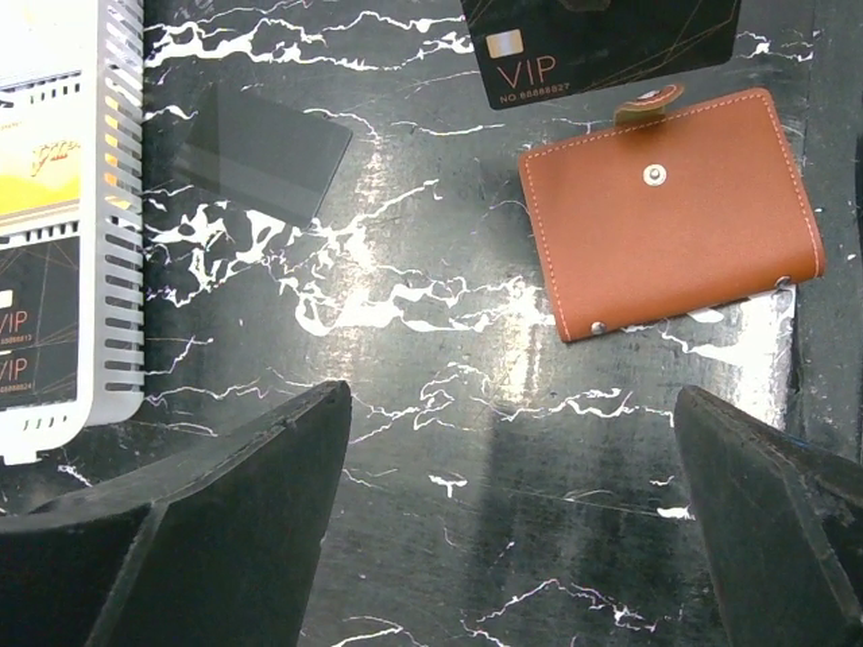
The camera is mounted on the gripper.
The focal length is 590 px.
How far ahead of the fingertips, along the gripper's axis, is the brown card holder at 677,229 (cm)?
9.2 centimetres
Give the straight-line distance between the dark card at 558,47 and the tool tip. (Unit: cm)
11.6 centimetres
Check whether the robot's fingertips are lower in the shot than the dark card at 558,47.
yes
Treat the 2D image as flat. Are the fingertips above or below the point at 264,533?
above
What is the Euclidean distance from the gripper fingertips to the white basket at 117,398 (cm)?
20.5 centimetres
